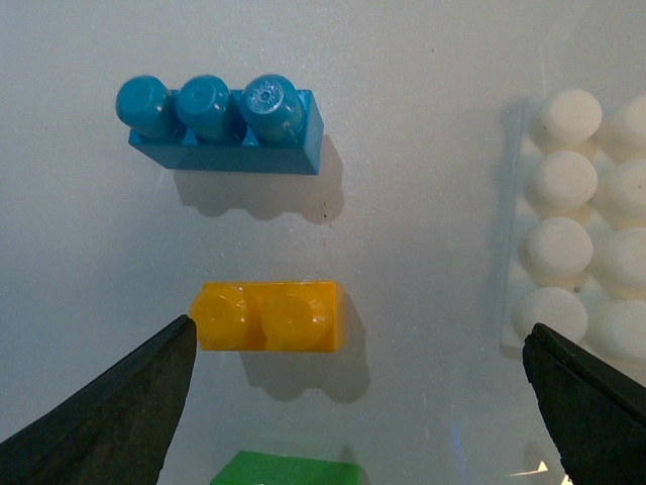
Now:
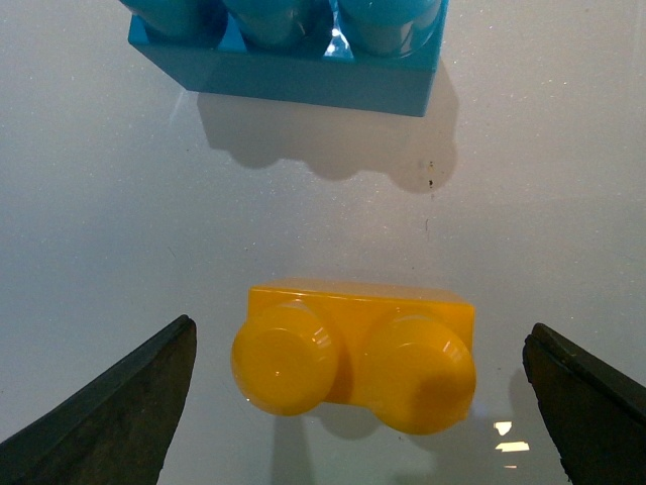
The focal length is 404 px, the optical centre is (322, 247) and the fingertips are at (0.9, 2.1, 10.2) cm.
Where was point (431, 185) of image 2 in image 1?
[328, 218]
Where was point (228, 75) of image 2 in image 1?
[190, 158]
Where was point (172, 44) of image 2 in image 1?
[154, 143]
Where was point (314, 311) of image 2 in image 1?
[241, 291]
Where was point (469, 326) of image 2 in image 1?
[333, 294]
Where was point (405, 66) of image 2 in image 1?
[289, 147]
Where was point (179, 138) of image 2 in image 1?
[162, 201]
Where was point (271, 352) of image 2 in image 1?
[209, 309]
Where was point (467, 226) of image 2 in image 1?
[353, 243]
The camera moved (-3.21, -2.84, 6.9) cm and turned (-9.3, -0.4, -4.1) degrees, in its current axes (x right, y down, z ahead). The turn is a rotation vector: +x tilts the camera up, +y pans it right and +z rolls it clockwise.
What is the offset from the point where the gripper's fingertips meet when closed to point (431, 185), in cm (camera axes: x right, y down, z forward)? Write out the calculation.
In image 1: (328, 218)
Lens distortion: small
Corrected for the turn = (328, 218) rotated by (9.3, 0.4, 4.1) degrees = (336, 151)
Shift in x = 336 - 431 = -95 px
Pixels from centre = 336 - 322 = 14 px
Depth = (focal length * move right - pixels from centre * move ahead) / shift = (404 * (-3.21) - 14 * 6.9) / (-95) = (-1296.84 - 96.6) / (-95) = -1393.44 / (-95) = 14.7 cm
Right of the camera = (x - centre x) * depth / focal length = (431 - 322) * 14.7 / 404 = 4.0 cm
Down from the camera = (y - centre y) * depth / focal length = (185 - 247) * 14.7 / 404 = -2.3 cm
Offset = (right, down, depth) - fingertips = (4.0, -2.3, 14.7) - (0.9, 2.1, 10.2) = (3.1, -4.4, 4.5) cm
Would closing now pinch that exact spot? no
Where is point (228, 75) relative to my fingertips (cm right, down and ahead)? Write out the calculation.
In image 1: (190, 158)
Lens distortion: small
Corrected for the turn = (190, 158) rotated by (9.3, 0.4, 4.1) degrees = (196, 77)
Shift in x = 196 - 228 = -32 px
Pixels from centre = 196 - 322 = -126 px
Depth = (focal length * move right - pixels from centre * move ahead) / shift = (404 * (-3.21) - (-126) * 6.9) / (-32) = (-1296.84 - (-869.4)) / (-32) = -427.44 / (-32) = 13.4 cm
Right of the camera = (x - centre x) * depth / focal length = (228 - 322) * 13.4 / 404 = -3.1 cm
Down from the camera = (y - centre y) * depth / focal length = (75 - 247) * 13.4 / 404 = -5.7 cm
Offset = (right, down, depth) - fingertips = (-3.1, -5.7, 13.4) - (0.9, 2.1, 10.2) = (-4.0, -7.8, 3.2) cm
Would closing now pinch that exact spot? no
